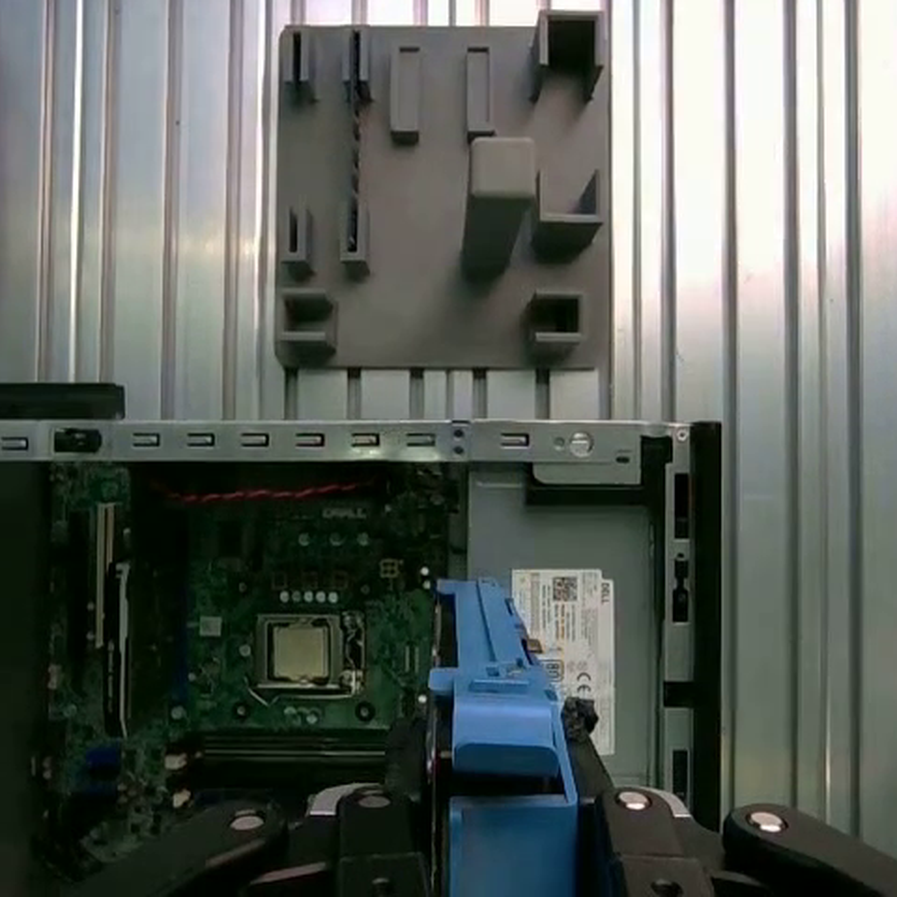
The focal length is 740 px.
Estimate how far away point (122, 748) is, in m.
0.45
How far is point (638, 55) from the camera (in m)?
0.47
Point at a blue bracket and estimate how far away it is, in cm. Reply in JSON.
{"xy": [512, 845], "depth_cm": 12.1}
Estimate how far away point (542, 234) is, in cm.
44.3
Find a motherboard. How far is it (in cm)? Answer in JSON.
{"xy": [240, 649], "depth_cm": 44.6}
